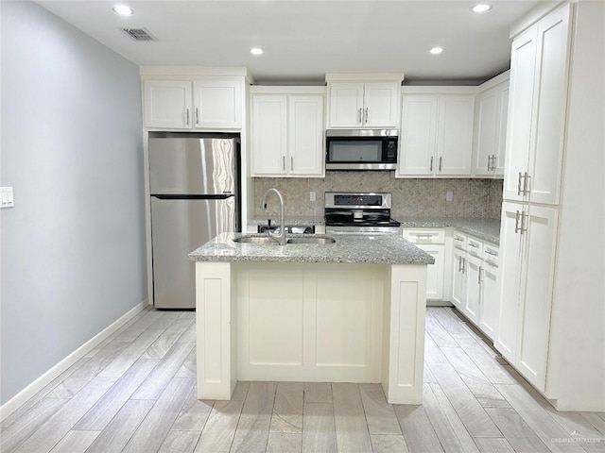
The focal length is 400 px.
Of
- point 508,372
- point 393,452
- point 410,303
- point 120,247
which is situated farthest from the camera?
point 120,247

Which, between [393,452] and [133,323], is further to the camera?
[133,323]

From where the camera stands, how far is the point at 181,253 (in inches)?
156

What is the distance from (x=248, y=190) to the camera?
4195mm

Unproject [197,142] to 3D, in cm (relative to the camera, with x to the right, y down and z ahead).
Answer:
(-100, -80, 383)

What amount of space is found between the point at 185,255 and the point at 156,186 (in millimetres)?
723

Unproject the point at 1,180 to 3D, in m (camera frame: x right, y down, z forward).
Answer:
(-1.64, -0.25, 2.21)

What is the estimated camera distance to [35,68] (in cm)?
246

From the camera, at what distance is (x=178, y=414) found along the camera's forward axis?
87.9 inches

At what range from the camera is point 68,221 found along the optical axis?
2.81m

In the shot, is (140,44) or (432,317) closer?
(140,44)

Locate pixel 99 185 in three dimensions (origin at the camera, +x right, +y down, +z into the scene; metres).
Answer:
(-1.61, -0.33, 3.21)

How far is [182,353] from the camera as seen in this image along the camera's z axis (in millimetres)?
3033

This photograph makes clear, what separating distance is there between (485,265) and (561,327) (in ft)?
3.48

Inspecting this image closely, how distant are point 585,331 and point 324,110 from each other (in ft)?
9.91

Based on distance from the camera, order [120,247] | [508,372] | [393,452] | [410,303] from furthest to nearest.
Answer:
1. [120,247]
2. [508,372]
3. [410,303]
4. [393,452]

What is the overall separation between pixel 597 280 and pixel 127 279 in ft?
11.7

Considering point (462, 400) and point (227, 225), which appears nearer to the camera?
point (462, 400)

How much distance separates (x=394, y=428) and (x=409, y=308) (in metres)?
0.64

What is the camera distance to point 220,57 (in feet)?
11.8

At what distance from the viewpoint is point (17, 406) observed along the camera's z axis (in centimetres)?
229

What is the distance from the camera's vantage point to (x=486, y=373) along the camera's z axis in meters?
2.77

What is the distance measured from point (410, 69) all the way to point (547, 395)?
303cm
